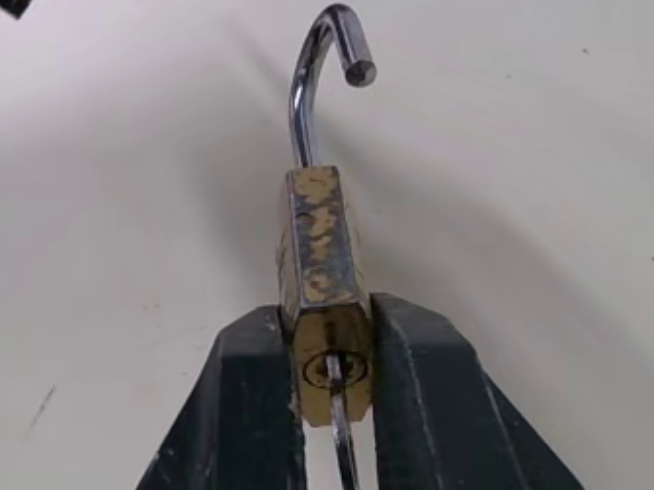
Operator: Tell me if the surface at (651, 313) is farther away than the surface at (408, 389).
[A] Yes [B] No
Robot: [A] Yes
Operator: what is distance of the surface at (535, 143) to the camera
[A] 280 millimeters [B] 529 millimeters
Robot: [A] 280 millimeters
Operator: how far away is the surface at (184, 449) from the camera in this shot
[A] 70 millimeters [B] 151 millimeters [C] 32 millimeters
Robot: [A] 70 millimeters
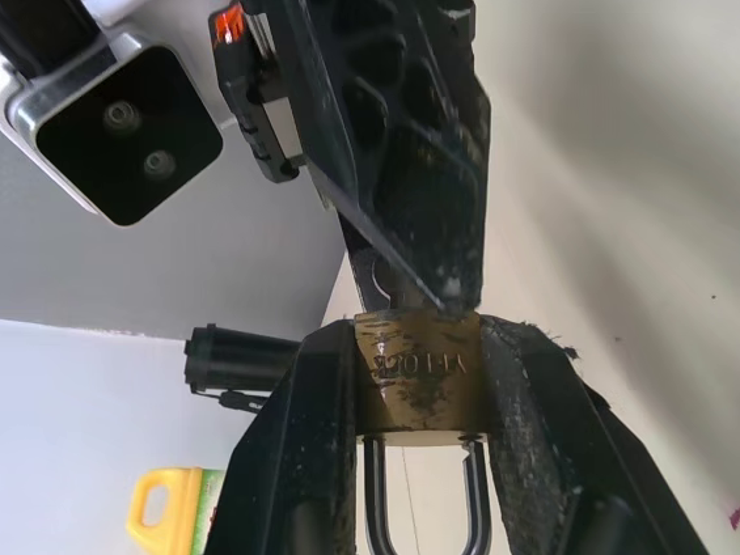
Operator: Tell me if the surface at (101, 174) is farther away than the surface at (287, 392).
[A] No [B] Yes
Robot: [B] Yes
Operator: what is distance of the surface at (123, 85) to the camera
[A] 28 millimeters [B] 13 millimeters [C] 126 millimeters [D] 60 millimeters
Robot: [C] 126 millimeters
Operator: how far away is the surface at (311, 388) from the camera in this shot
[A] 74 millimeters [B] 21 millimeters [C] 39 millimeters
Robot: [A] 74 millimeters
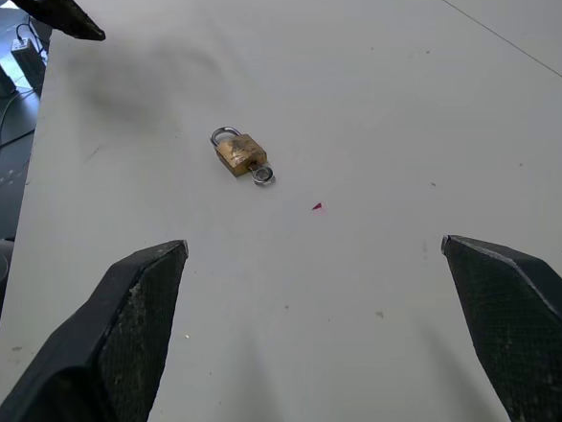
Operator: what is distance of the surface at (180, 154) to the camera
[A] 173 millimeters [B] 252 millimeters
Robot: [B] 252 millimeters
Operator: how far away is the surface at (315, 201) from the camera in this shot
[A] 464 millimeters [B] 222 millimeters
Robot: [B] 222 millimeters
